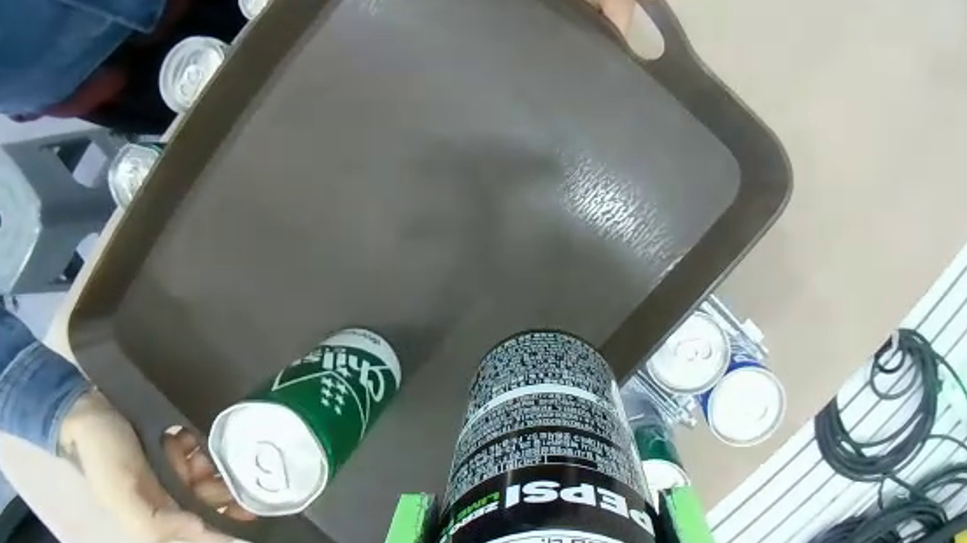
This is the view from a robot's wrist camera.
- What's the camera's distance to the green can located at [282, 442] (inches)? A rough figure will do.
- 10 in.
- Guess how far the dark tray is from the lens. Give it in inches. A rough figure will do.
- 14 in.
- the green can located at [282, 442] how wide
Give it in inches. A rough figure will do.
- 2 in.
